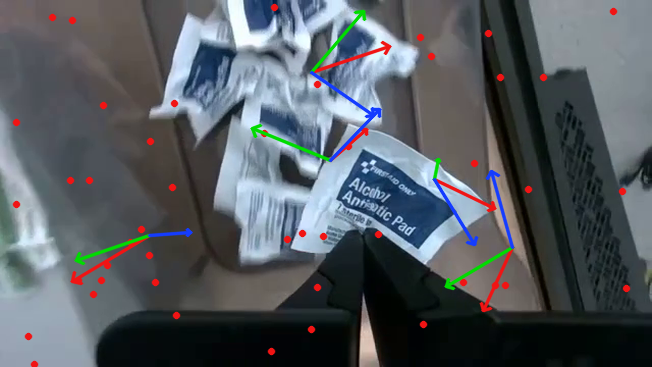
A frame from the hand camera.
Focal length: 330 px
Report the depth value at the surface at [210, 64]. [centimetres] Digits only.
14.8

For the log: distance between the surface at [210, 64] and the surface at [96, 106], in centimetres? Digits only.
6.4

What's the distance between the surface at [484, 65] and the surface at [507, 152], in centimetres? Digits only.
4.7

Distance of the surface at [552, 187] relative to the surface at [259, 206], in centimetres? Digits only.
15.0

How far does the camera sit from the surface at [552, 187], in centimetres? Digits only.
16.8

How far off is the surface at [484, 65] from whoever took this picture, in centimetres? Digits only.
16.3

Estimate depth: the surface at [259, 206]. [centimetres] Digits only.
16.3

